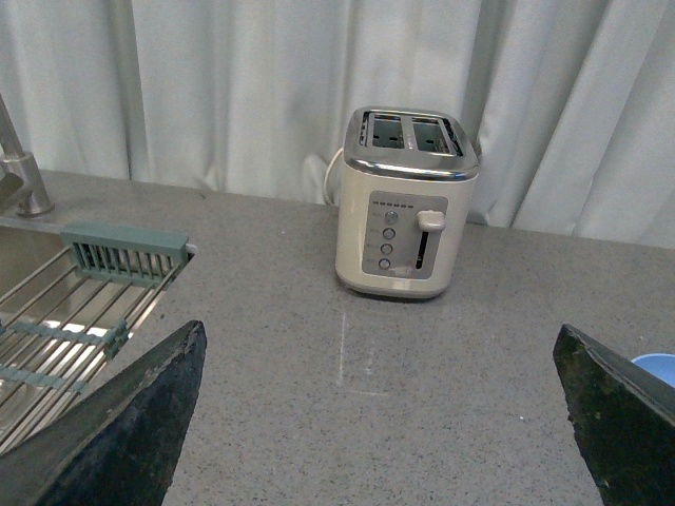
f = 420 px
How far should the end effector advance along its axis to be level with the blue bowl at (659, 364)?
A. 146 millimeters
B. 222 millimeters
B. 222 millimeters
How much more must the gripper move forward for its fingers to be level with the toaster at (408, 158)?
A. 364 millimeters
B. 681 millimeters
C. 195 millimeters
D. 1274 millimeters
A. 364 millimeters
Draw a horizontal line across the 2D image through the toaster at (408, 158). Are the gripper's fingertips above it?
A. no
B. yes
A. no
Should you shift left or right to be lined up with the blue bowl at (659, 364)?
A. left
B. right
B. right
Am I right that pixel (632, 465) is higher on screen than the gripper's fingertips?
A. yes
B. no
B. no
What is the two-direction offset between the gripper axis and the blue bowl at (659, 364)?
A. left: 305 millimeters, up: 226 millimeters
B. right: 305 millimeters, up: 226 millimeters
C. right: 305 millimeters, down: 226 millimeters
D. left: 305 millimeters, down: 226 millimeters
C. right: 305 millimeters, down: 226 millimeters
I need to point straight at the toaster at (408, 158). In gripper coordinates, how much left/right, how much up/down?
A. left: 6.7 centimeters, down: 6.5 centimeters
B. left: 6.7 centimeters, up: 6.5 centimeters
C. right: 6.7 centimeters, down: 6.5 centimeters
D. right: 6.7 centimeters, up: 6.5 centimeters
C. right: 6.7 centimeters, down: 6.5 centimeters
